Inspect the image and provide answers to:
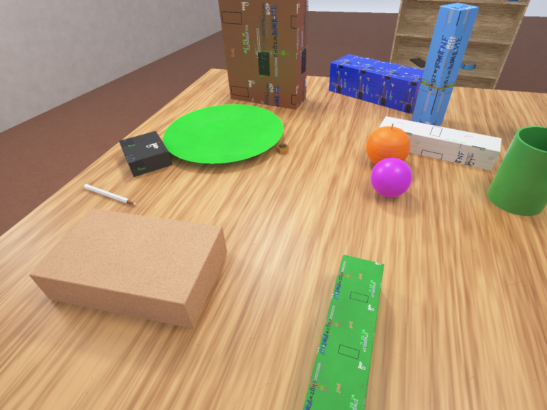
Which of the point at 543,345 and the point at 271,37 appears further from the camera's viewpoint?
the point at 271,37

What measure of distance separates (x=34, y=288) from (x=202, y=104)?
507 millimetres

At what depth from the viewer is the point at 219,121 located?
689mm

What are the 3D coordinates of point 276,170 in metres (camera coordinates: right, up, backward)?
(0.005, 0.058, -0.558)

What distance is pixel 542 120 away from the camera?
649 mm

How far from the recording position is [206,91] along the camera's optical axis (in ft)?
2.69

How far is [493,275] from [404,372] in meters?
0.17

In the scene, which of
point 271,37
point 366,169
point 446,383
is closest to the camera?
point 446,383

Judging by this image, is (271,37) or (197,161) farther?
(271,37)

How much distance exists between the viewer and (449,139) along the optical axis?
21.26 inches

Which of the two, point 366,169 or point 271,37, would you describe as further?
point 271,37

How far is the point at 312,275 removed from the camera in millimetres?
394

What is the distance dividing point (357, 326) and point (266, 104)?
1.858 feet

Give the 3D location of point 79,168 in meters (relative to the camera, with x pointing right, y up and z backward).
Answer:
(-1.035, 0.195, -1.785)

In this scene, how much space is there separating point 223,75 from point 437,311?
0.78 metres

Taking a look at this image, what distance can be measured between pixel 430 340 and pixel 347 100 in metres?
0.56

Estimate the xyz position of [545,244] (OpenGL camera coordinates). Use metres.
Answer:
(0.338, -0.050, -0.415)

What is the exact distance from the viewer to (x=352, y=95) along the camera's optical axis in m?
0.76

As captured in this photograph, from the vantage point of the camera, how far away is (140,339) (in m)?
0.34

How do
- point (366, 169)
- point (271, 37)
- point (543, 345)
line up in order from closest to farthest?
1. point (543, 345)
2. point (366, 169)
3. point (271, 37)

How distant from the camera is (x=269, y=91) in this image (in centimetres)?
72.5

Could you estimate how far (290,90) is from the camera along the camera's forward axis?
0.70 meters
